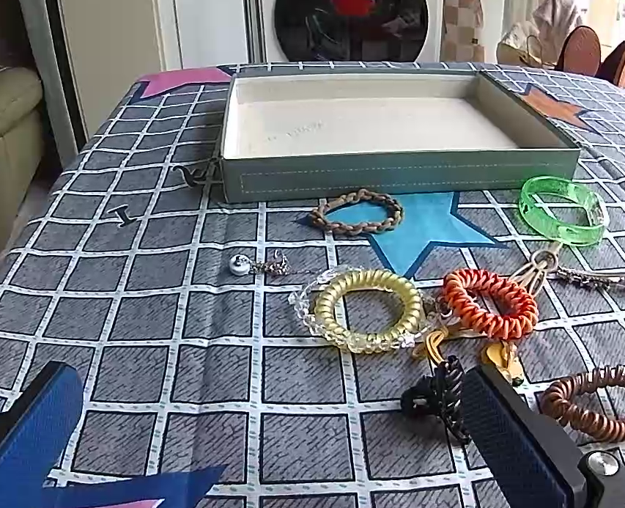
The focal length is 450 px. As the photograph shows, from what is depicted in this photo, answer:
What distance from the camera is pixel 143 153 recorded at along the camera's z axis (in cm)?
39.3

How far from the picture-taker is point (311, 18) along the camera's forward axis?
1260mm

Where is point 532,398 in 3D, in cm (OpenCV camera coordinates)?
(10.6, 6.9, 19.1)

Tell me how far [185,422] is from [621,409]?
0.695 ft

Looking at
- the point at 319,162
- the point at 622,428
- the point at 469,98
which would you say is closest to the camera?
the point at 622,428

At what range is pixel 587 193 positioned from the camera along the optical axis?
313 mm

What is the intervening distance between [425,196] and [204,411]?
0.220 m

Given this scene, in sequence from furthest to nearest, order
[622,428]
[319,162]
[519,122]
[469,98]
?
[469,98]
[519,122]
[319,162]
[622,428]

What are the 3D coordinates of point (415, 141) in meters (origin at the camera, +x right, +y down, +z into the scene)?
(0.094, -0.100, 0.392)

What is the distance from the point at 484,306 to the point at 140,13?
3.535 feet

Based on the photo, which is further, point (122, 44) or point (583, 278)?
point (122, 44)

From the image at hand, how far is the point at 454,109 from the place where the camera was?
462 millimetres

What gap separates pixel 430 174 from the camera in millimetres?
318

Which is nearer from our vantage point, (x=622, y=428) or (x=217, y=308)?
(x=622, y=428)

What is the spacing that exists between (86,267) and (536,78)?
0.635m

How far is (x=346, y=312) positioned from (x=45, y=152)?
1.281m

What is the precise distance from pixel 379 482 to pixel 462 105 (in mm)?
429

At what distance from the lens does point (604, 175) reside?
14.20 inches

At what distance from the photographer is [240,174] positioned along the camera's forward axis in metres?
0.303

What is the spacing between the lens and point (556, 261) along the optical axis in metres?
0.262

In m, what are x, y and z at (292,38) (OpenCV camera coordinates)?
(-0.051, -0.670, 1.297)

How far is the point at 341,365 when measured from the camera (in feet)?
0.693

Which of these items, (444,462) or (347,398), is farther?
(347,398)
